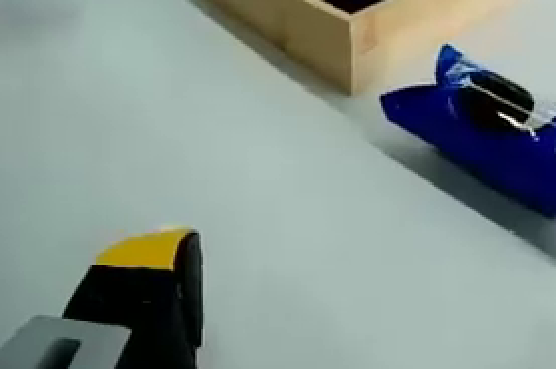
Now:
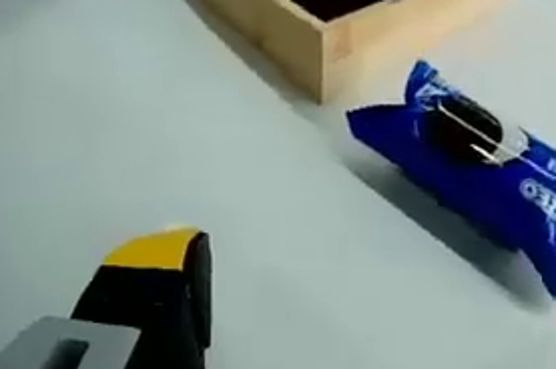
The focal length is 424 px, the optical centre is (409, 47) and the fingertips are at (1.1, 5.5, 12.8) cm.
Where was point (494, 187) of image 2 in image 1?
[530, 154]
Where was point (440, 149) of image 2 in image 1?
[474, 123]
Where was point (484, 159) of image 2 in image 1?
[516, 129]
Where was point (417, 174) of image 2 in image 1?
[452, 152]
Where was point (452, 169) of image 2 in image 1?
[487, 141]
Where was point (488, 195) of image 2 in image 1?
[524, 163]
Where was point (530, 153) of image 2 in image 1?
out of view
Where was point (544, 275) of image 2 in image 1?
out of view
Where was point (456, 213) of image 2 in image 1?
[491, 186]
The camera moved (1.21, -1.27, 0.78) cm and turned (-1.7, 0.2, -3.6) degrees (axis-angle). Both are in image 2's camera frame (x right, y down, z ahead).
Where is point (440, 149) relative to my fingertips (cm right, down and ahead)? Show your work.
Match in image 1: (474, 123)
Lens distortion: small
With the camera's turn undone = (474, 123) rotated by (1.7, -0.2, 3.6) degrees = (468, 114)
Disparity in y = 114 − 149 = -35 px
Pixels from centre = 114 − 47 = 67 px
Depth = (focal length × move down − pixels from centre × move ahead) / disparity = (424 × (-1.27) − 67 × 0.78) / (-35) = (-538.48 − 52.26) / (-35) = -590.74 / (-35) = 16.9 cm
Right of the camera = (x − centre x) × depth / focal length = (440 − 409) × 16.9 / 424 = 1.2 cm
Down from the camera = (y − centre y) × depth / focal length = (149 − 47) × 16.9 / 424 = 4.1 cm
Offset = (right, down, depth) − fingertips = (1.2, 4.1, 16.9) − (1.1, 5.5, 12.8) = (0.1, -1.4, 4.1) cm
Is that point where the fingertips would close? no
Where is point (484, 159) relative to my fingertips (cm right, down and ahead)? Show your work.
Match in image 1: (516, 129)
Lens distortion: small
With the camera's turn undone = (516, 129) rotated by (1.7, -0.2, 3.6) degrees = (509, 122)
Disparity in y = 122 − 159 = -37 px
Pixels from centre = 122 − 47 = 75 px
Depth = (focal length × move down − pixels from centre × move ahead) / disparity = (424 × (-1.27) − 75 × 0.78) / (-37) = (-538.48 − 58.5) / (-37) = -596.98 / (-37) = 16.1 cm
Right of the camera ≈ 3.0 cm
Down from the camera ≈ 4.4 cm
Offset = (right, down, depth) − fingertips = (3.0, 4.4, 16.1) − (1.1, 5.5, 12.8) = (1.9, -1.1, 3.3) cm
Is that point where the fingertips would close? no
